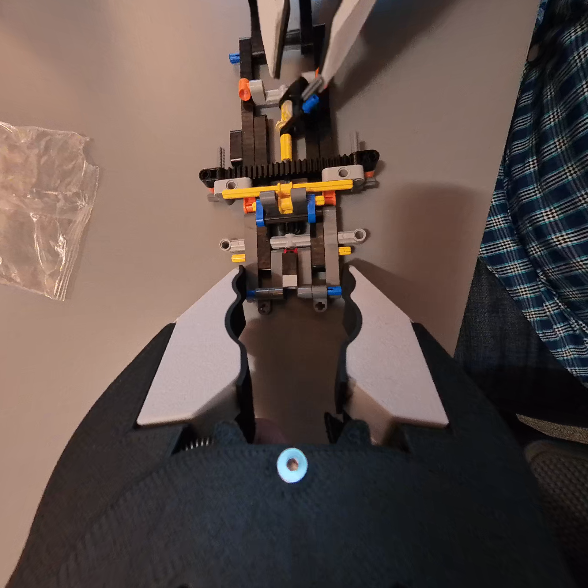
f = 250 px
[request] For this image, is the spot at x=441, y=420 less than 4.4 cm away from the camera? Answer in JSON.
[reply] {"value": false}
